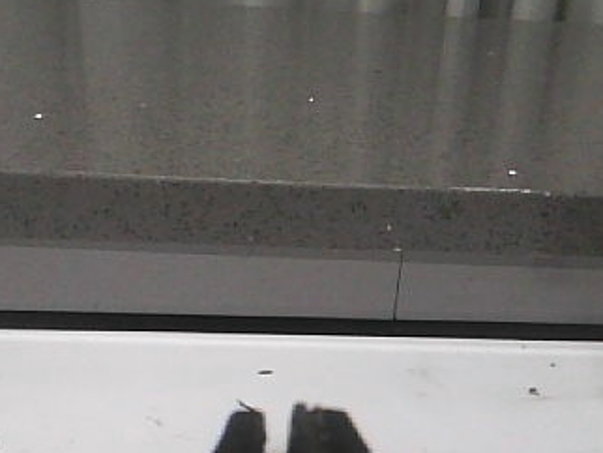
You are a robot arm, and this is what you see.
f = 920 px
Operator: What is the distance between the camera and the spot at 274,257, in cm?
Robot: 52.5
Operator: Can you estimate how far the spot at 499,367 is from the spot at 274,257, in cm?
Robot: 14.2
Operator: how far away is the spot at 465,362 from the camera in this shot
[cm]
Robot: 52.4
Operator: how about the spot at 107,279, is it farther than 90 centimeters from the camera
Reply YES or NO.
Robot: NO
